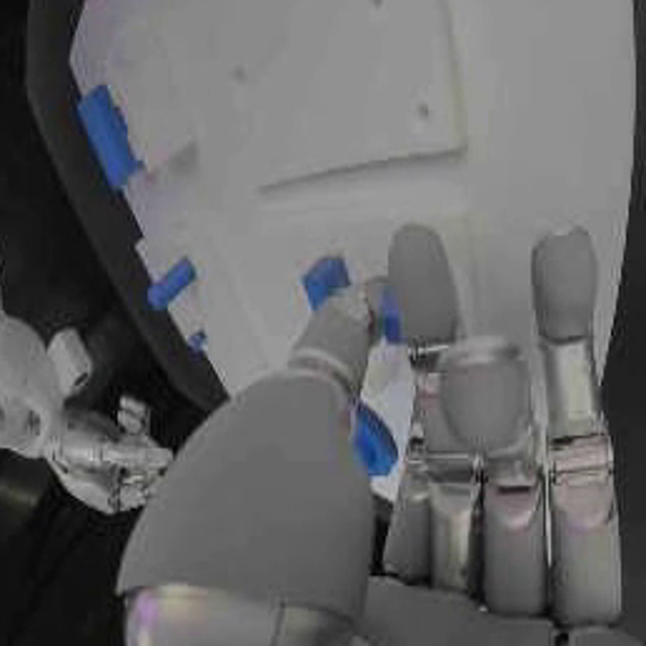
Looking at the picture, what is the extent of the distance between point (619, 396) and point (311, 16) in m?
0.161

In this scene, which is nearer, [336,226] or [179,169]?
[336,226]

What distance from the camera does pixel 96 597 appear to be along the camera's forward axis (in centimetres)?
85.9

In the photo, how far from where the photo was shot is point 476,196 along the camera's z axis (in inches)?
4.13

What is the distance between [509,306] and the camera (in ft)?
0.380

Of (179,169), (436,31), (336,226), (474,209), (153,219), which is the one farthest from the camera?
(153,219)

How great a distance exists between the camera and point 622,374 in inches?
3.79

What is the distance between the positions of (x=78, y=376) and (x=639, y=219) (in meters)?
0.454

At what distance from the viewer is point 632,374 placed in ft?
0.306

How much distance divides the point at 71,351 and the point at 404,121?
0.391 m

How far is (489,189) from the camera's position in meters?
0.101

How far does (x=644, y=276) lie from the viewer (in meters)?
0.078

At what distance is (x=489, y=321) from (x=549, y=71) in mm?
77

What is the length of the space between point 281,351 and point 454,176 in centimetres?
17.5

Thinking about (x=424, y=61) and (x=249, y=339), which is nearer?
(x=424, y=61)

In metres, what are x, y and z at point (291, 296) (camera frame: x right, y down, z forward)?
(-0.019, -0.013, 0.205)

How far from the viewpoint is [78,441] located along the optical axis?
12.30 inches

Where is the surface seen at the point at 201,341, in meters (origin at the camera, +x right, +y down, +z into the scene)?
(-0.111, 0.011, 0.306)

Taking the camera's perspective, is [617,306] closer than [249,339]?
Yes

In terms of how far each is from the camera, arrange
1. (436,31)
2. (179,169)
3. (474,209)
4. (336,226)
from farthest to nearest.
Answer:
(179,169), (336,226), (474,209), (436,31)

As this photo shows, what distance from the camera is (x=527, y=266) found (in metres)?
0.103

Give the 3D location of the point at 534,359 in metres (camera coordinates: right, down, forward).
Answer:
(0.083, 0.009, 0.118)

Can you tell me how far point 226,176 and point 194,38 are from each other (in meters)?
0.063
